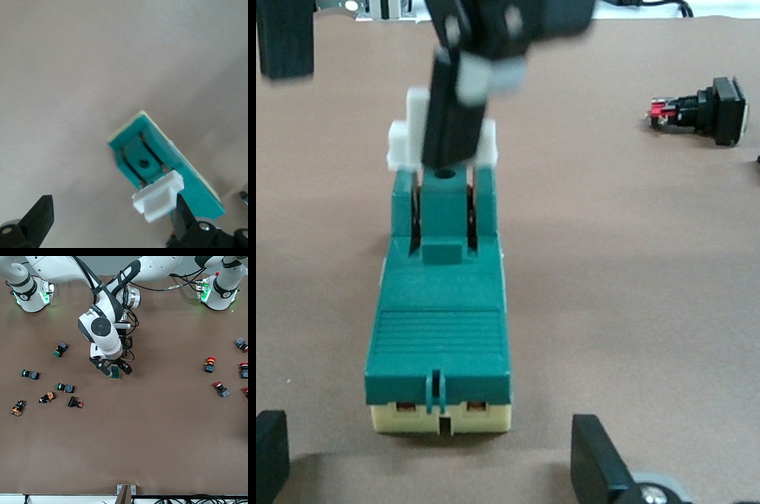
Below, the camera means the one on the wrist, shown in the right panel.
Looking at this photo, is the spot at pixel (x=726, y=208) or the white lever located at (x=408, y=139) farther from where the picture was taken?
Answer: The spot at pixel (x=726, y=208)
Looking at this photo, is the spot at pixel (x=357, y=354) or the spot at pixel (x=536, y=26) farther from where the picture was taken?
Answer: The spot at pixel (x=357, y=354)
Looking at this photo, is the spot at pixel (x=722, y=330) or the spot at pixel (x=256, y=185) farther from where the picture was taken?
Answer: The spot at pixel (x=256, y=185)
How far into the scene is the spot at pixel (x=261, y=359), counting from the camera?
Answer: 6.8 inches
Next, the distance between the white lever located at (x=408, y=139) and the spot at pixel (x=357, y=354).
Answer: 3.4 inches
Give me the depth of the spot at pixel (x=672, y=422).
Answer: 6.5 inches
